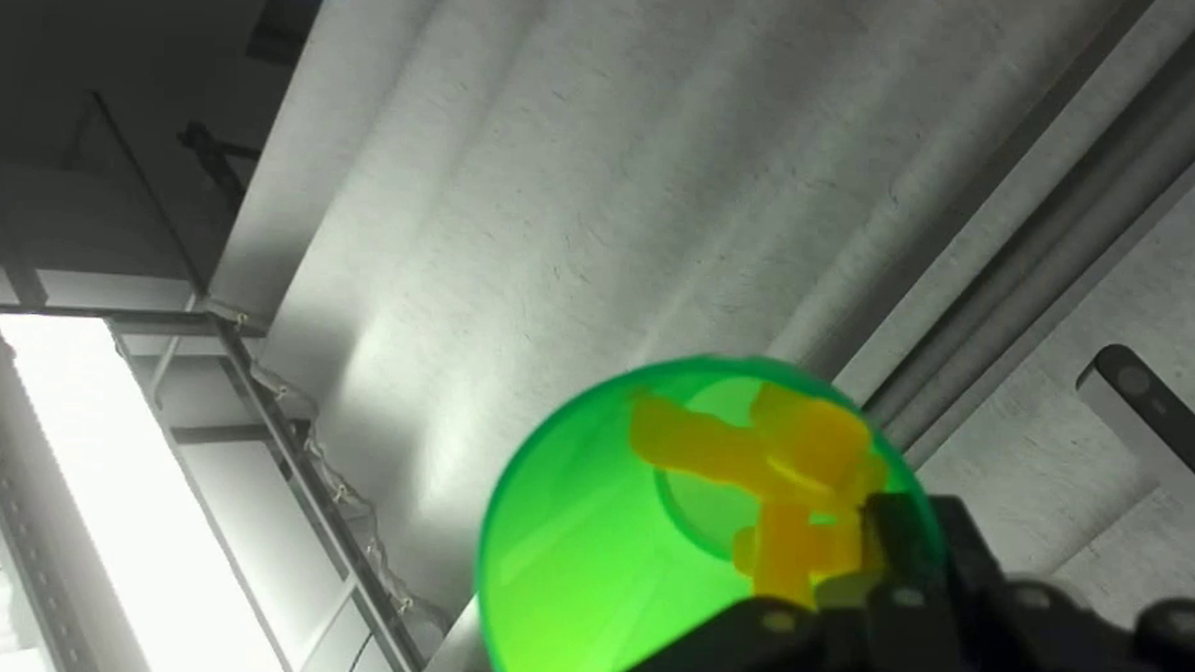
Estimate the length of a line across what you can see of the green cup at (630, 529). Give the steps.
Actual size: about 8.0 cm
Edge pixels: (476, 591), (876, 432)
Size in pixels = sqrt((876 - 476)^2 + (591 - 432)^2) = 430 px
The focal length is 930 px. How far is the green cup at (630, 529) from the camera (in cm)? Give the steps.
Depth = focal length * actual size / size in pixels = 930 * 8.0 / 430 = 17.3 cm
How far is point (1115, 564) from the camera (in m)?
0.974
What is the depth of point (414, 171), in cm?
152.9
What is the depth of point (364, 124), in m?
1.616
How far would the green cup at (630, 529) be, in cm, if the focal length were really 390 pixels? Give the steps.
Depth = focal length * actual size / size in pixels = 390 * 8.0 / 430 = 7.3 cm
